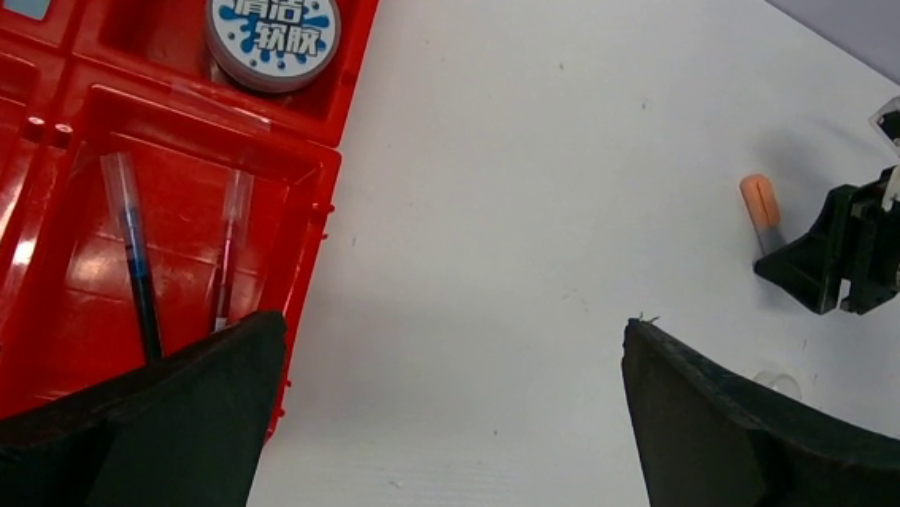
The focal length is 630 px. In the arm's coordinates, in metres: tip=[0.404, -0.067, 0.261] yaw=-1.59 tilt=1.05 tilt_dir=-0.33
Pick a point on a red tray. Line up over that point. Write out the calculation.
Red tray: at (145, 32)
Where the gripper would land: (294, 320)
Gap right in the picture: about -0.073 m
Gap up in the picture: about 0.152 m
Picture right, in the arm's axes = (cos(yaw), sin(yaw)) = (cos(-1.59), sin(-1.59)) = (-0.019, -1.000)
Picture up, in the arm's axes = (-sin(yaw), cos(yaw)) = (1.000, -0.019)
Move = gap right * picture right + gap up * picture up = -0.073 * (-0.019, -1.000) + 0.152 * (1.000, -0.019) = (0.153, 0.070) m
New position = tip + move = (0.404, -0.067) + (0.153, 0.070) = (0.557, 0.003) m
Distance to move = sqrt(0.153^2 + 0.070^2) = 0.168 m
Lined up before the move (within 0.02 m)? 0.168 >= 0.02, so no
